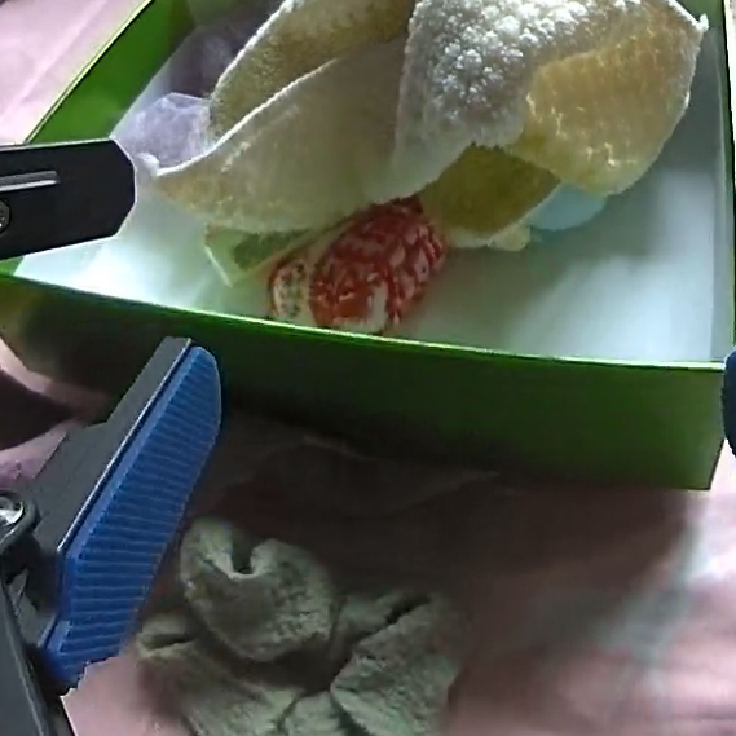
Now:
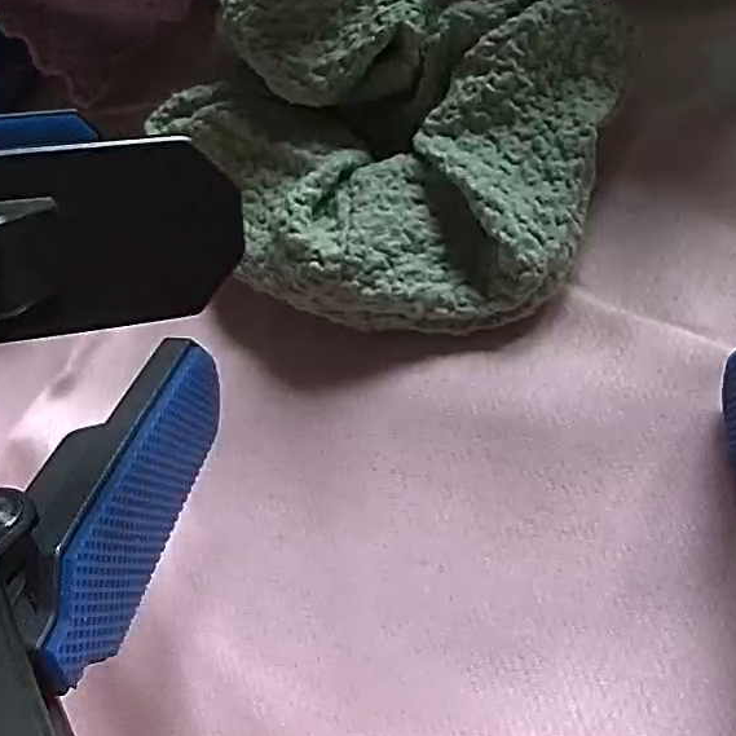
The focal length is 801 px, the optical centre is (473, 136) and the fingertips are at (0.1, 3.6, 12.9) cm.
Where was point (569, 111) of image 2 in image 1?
[430, 677]
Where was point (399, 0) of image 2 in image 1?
[313, 612]
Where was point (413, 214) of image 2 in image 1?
out of view
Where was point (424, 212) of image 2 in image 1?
[341, 735]
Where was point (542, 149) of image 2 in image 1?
[413, 699]
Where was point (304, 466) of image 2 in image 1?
out of view
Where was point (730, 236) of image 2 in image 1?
[534, 734]
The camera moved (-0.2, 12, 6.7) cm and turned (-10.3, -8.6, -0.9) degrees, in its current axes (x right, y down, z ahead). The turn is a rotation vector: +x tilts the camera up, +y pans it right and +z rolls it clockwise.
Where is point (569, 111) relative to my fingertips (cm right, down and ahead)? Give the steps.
Same point in image 1: (430, 677)
Lens distortion: too large to triangulate
Estimated depth ≈ 14.2 cm
Right of the camera = (x − centre x) × depth ÷ focal length = (569 − 473) × 14.2 ÷ 801 = 1.7 cm
Down from the camera = (y − centre y) × depth ÷ focal length = (111 − 136) × 14.2 ÷ 801 = -0.4 cm
From the fingertips = (right, down, depth) − fingertips = (1.7, -0.4, 14.2) − (0.1, 3.6, 12.9) = (1.6, -4.0, 1.3) cm
Would closing now pinch that exact spot? no
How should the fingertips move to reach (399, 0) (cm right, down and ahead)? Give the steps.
Same point in image 1: (313, 612)
Lens distortion: too large to triangulate
Estimated depth ≈ 14.8 cm
Right of the camera = (x − centre x) × depth ÷ focal length = (399 − 473) × 14.8 ÷ 801 = -1.4 cm
Down from the camera = (y − centre y) × depth ÷ focal length = (0 − 136) × 14.8 ÷ 801 = -2.5 cm
From the fingertips = (right, down, depth) − fingertips = (-1.4, -2.5, 14.8) − (0.1, 3.6, 12.9) = (-1.5, -6.1, 1.9) cm
Would closing now pinch that exact spot? no
